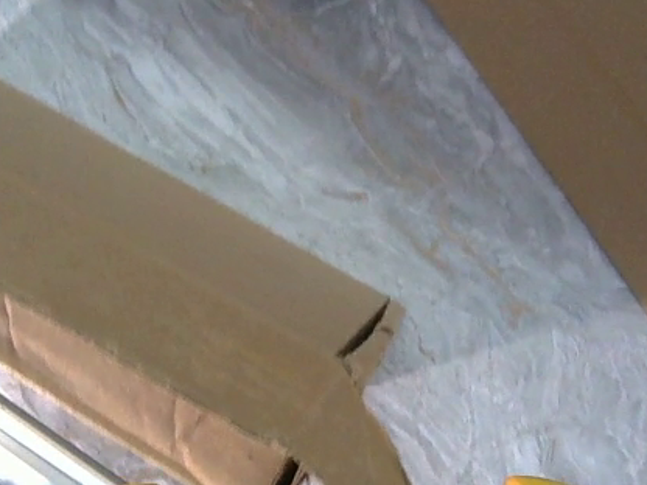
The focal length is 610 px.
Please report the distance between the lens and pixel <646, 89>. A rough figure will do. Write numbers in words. Twenty-nine centimetres
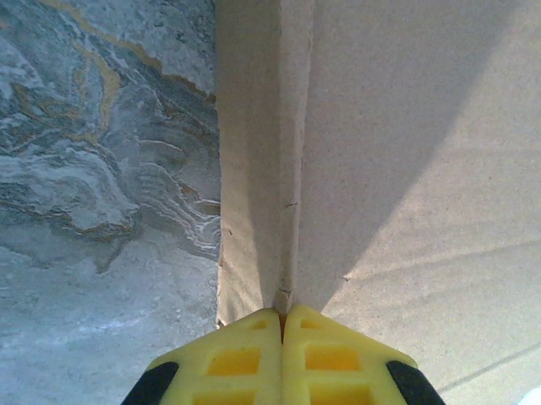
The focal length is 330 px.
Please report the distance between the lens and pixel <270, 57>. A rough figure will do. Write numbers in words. Nine centimetres
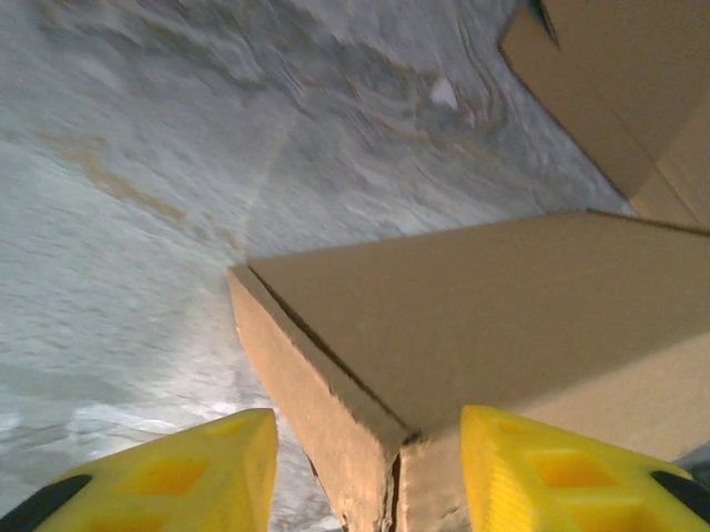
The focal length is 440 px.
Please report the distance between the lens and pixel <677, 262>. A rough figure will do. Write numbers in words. Twenty-three centimetres
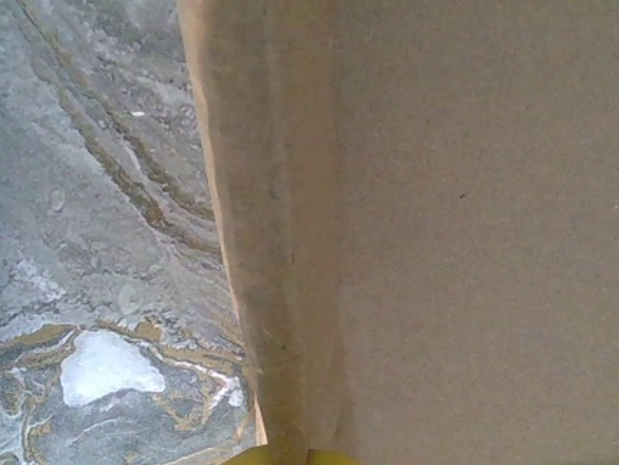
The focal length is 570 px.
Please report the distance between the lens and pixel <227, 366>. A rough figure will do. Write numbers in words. Twelve centimetres
